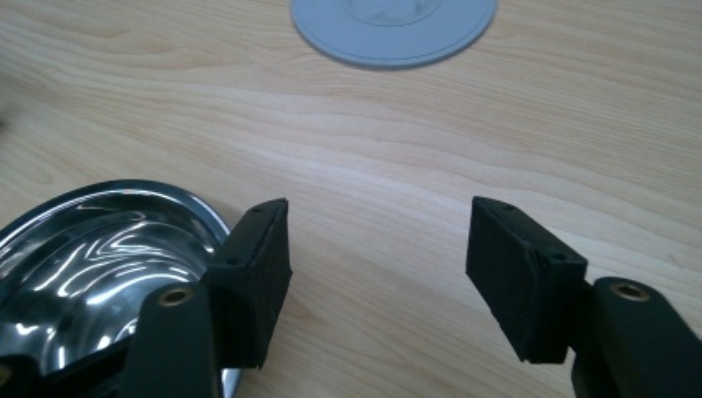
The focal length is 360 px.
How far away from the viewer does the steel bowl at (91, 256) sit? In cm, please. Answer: 18.4
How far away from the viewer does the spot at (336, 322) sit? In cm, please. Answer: 18.0
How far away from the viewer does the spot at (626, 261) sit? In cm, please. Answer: 18.4
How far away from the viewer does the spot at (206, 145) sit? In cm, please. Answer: 23.4
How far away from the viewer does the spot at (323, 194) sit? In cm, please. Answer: 21.2
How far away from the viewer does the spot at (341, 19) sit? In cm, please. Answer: 27.3
